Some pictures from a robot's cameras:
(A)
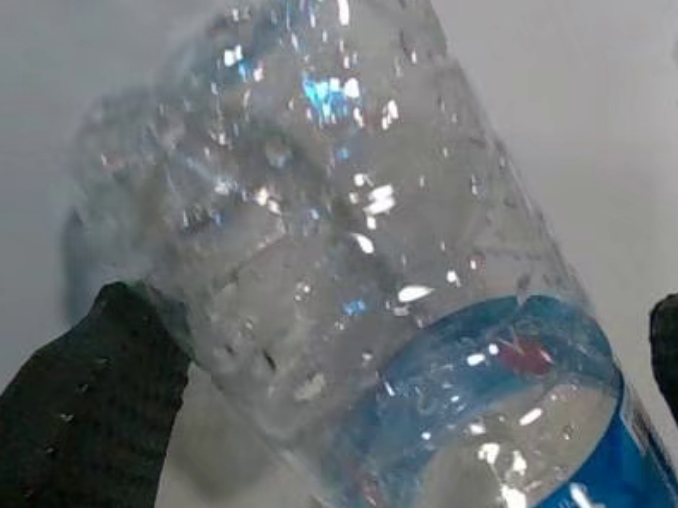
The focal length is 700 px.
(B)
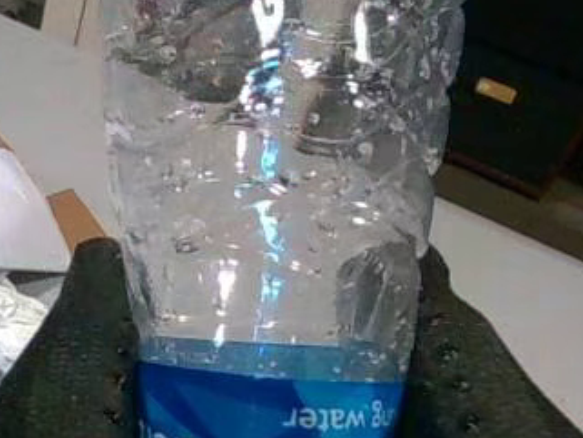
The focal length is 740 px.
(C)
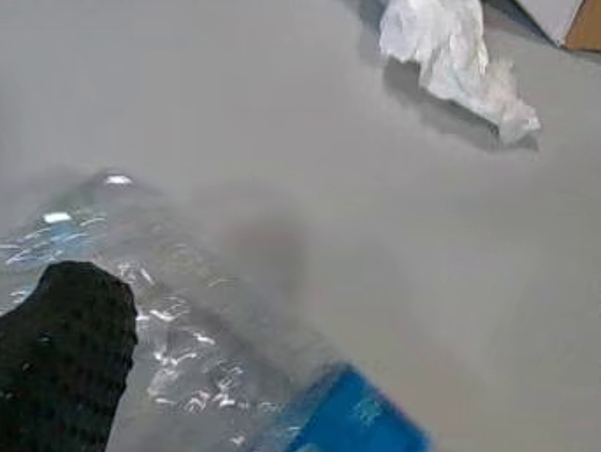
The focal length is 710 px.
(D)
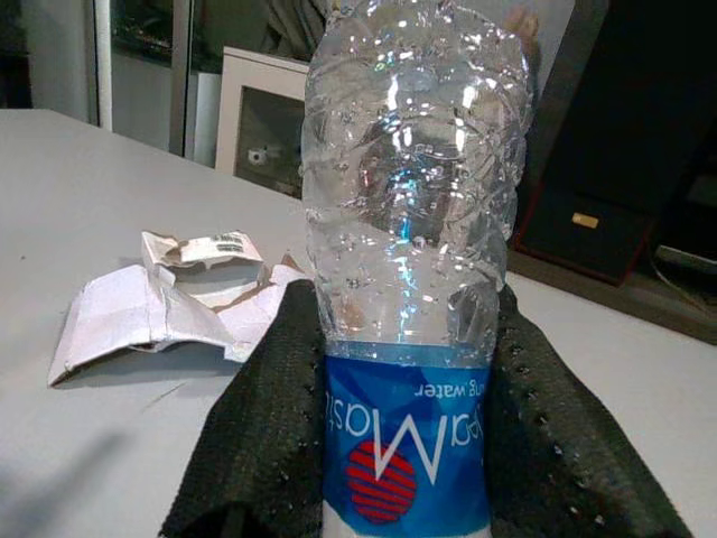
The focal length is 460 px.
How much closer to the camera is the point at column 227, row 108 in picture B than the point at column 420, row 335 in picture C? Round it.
0.13 meters
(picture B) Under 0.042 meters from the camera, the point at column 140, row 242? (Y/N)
N
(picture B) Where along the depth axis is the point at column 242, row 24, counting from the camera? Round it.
0.07 meters
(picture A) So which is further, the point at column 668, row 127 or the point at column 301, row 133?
the point at column 668, row 127
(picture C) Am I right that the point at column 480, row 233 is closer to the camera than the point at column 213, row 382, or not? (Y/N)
N
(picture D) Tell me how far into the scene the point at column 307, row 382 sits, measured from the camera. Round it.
0.06 meters
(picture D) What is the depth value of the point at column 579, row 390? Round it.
0.06 meters
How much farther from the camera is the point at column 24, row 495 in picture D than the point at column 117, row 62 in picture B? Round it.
0.14 meters
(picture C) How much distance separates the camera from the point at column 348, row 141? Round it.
0.23 meters
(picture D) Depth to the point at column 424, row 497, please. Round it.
0.06 meters
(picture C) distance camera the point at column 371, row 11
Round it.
0.26 meters
